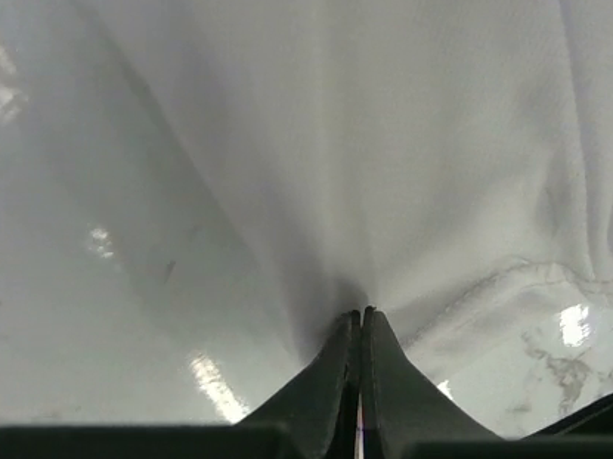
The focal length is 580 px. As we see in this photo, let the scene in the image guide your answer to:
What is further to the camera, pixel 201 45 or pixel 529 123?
pixel 529 123

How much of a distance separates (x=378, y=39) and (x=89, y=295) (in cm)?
8.4

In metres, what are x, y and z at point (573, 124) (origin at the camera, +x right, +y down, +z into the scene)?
(0.065, -0.026, 0.136)

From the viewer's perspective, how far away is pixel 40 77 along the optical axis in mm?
110

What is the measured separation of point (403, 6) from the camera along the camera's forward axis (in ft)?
0.392

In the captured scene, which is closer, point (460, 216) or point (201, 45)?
point (201, 45)

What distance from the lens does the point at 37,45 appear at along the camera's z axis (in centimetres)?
10.7

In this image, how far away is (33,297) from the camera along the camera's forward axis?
129 mm

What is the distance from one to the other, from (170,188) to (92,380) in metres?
0.053

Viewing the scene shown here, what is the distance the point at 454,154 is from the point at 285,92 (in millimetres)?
42

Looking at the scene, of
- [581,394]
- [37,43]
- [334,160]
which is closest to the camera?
[37,43]

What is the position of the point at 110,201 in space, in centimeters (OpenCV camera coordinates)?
(-4.0, -0.6, 12.3)

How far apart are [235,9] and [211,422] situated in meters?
0.106

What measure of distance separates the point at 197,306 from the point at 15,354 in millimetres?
41

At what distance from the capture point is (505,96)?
0.131 meters

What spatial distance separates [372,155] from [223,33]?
4.2 cm

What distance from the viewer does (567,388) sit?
19.5 centimetres

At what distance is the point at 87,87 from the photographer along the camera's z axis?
0.112 metres

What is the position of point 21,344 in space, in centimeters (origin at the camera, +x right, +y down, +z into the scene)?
(-6.3, 2.6, 13.4)

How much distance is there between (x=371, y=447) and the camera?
0.220 ft

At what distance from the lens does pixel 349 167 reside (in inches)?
5.23

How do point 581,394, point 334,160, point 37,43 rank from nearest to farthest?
point 37,43
point 334,160
point 581,394

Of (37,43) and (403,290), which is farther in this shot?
(403,290)
